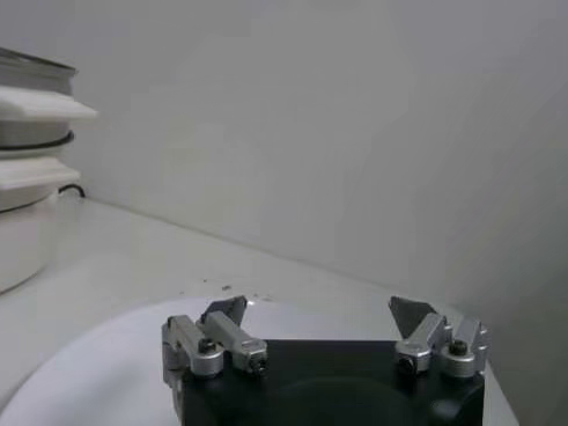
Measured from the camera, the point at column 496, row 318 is 0.58 metres away.
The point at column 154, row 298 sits 0.44 metres from the camera.
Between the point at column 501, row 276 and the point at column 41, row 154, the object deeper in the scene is the point at column 501, row 276.
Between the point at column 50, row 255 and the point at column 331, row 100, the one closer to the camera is the point at column 50, row 255.
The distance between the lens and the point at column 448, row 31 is 0.50 metres.
